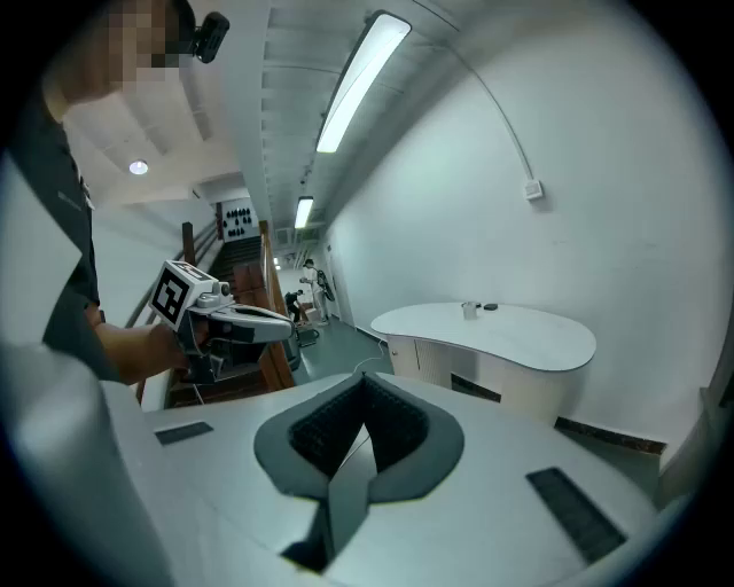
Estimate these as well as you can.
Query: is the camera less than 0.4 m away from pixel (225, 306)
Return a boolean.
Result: true
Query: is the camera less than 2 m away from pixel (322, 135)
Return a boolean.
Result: true
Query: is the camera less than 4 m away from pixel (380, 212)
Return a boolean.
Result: true
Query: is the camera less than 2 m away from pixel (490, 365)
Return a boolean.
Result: true
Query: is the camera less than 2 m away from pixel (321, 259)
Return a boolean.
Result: false
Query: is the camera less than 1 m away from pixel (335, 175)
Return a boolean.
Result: false
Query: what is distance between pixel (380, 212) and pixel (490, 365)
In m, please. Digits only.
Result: 1.73
